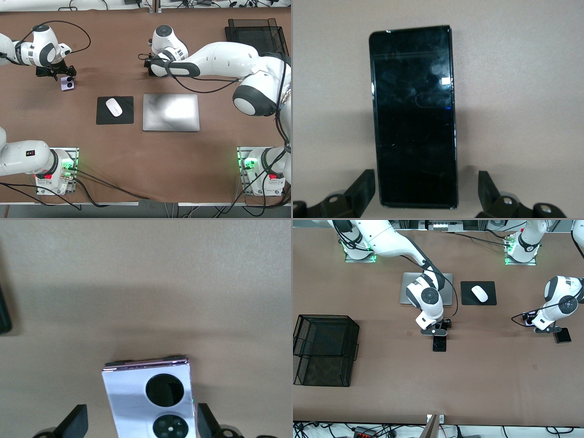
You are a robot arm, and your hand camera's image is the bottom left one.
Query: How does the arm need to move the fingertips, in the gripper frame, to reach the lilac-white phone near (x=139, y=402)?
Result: Left 0.2 inches, then up 0.2 inches, then back 0.0 inches.
